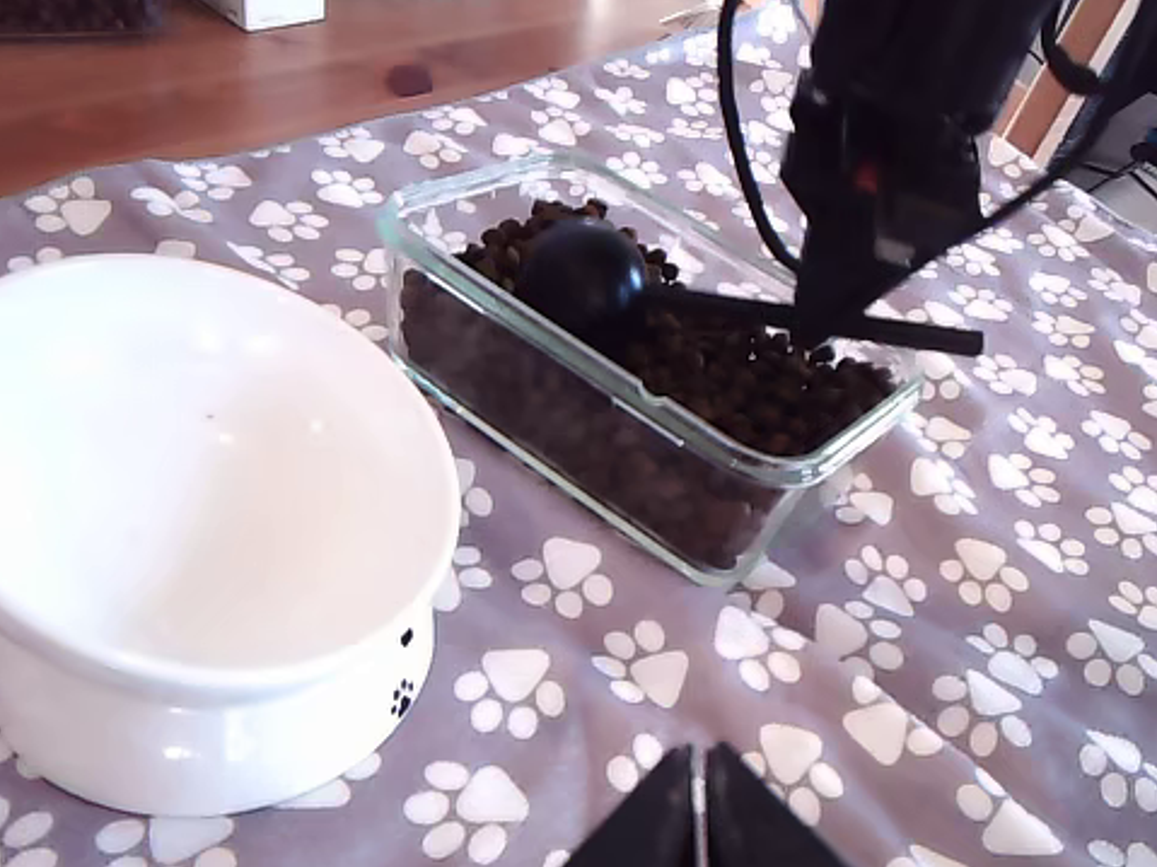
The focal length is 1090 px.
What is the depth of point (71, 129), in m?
0.495
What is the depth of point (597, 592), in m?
0.364
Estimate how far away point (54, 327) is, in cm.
27.8
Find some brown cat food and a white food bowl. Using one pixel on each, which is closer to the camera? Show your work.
Brown cat food: at (754, 382), depth ≈ 40.6 cm
White food bowl: at (150, 493), depth ≈ 29.4 cm
Comparison: 29.4 < 40.6
Closer to the camera: white food bowl
